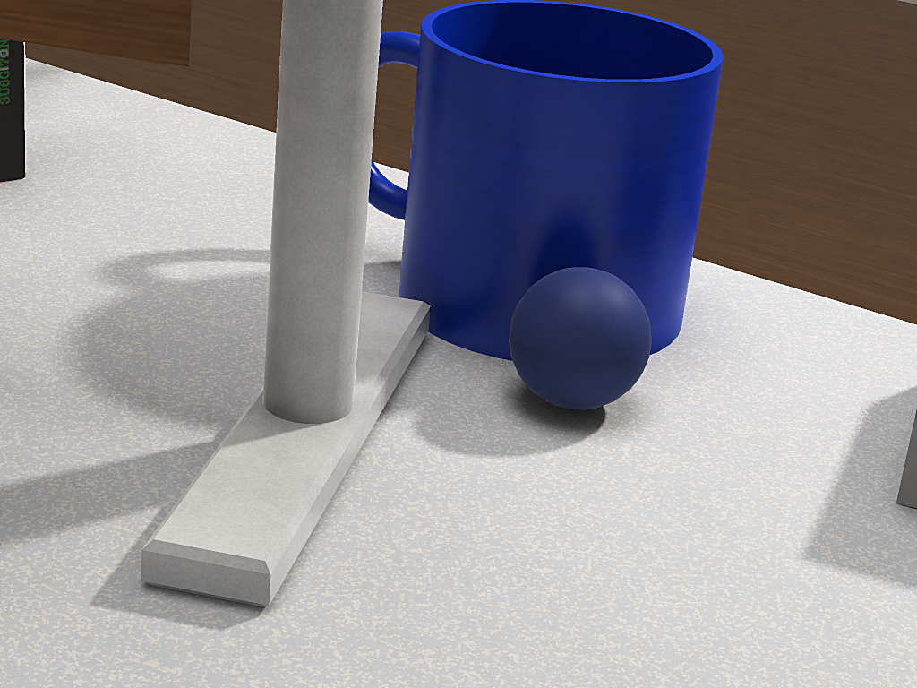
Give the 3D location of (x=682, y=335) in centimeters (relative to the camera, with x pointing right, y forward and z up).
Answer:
(7.0, 55.8, 0.3)

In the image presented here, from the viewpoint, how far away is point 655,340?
0.54 metres

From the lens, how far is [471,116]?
508 millimetres

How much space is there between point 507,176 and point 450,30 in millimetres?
71

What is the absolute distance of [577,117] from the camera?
497 mm

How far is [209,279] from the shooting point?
0.56 metres

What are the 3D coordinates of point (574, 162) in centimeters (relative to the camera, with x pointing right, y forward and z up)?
(3.3, 50.3, 5.1)

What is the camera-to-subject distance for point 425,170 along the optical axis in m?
0.53

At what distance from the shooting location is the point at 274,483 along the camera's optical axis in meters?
0.42

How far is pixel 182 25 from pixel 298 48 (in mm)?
27

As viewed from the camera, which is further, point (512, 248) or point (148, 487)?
point (512, 248)

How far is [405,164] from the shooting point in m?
3.29

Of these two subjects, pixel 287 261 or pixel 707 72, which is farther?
pixel 707 72

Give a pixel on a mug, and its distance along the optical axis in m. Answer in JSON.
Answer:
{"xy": [549, 159], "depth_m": 0.503}

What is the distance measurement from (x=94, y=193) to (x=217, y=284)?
0.09 m

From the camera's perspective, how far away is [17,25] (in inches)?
16.53

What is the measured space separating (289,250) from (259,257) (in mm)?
150

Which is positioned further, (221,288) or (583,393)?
(221,288)
